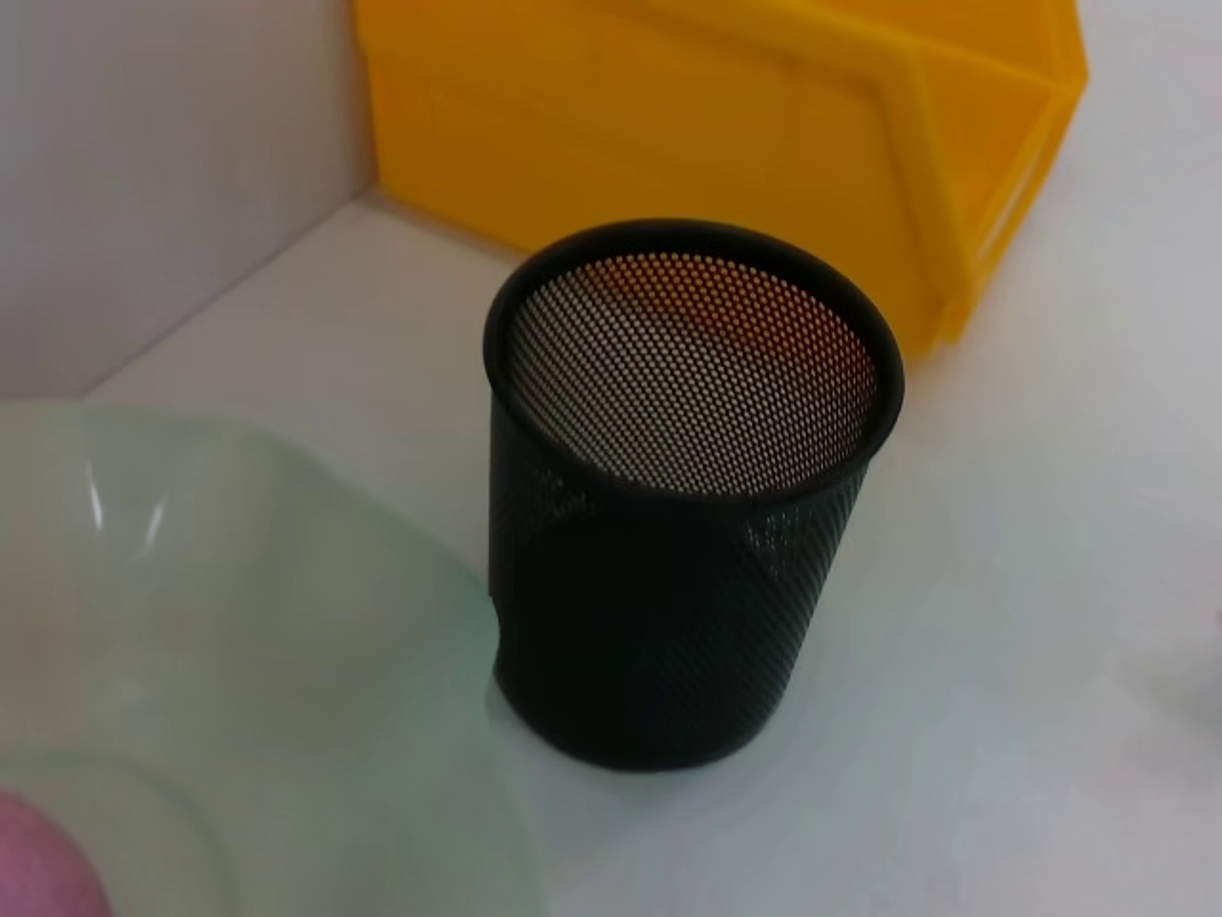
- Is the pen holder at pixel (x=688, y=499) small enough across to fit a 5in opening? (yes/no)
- yes
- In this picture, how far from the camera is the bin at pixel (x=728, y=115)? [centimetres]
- 32.1cm
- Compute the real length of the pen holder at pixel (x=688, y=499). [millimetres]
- 125mm
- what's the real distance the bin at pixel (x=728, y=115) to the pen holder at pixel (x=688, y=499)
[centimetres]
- 15.7cm
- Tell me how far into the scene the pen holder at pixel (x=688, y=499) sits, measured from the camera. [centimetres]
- 20.2cm
